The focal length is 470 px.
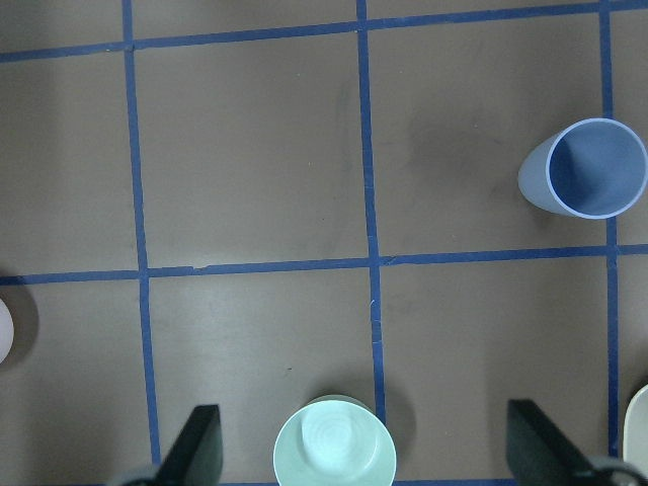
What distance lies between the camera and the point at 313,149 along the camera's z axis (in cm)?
48.1

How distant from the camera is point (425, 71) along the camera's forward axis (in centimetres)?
47.0

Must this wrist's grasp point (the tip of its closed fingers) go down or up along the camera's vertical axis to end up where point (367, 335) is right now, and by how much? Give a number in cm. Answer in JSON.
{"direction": "down", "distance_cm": 3.9}

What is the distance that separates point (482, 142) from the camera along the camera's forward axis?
0.47m

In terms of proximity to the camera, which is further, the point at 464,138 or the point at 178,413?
the point at 178,413

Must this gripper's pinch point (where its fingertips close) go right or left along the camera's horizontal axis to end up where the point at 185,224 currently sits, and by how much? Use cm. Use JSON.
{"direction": "left", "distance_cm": 15.9}

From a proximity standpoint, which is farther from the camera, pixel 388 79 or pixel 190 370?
pixel 190 370

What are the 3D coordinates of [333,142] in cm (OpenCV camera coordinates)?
(0.8, -10.3, 48.0)

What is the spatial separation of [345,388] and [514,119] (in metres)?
0.32

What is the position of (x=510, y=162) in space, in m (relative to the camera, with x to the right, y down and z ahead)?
(0.184, -0.080, 0.470)

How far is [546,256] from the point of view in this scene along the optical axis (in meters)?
0.47

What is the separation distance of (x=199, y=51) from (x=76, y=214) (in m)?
0.22

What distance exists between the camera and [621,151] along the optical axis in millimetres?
384

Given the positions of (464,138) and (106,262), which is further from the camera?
(106,262)

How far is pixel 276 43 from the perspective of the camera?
47.7 cm

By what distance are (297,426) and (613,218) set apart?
15.11 inches

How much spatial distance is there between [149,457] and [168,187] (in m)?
0.29

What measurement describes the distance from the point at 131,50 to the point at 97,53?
3.6 cm

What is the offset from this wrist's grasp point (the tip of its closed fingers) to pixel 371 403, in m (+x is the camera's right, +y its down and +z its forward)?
(0.035, 0.110, 0.333)

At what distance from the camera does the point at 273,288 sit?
49.3cm

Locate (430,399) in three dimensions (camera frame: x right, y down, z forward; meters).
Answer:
(0.109, 0.162, 0.489)

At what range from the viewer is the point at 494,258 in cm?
47.7

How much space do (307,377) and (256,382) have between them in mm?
54

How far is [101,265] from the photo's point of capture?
0.50 metres

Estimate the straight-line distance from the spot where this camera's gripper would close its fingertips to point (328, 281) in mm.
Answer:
329
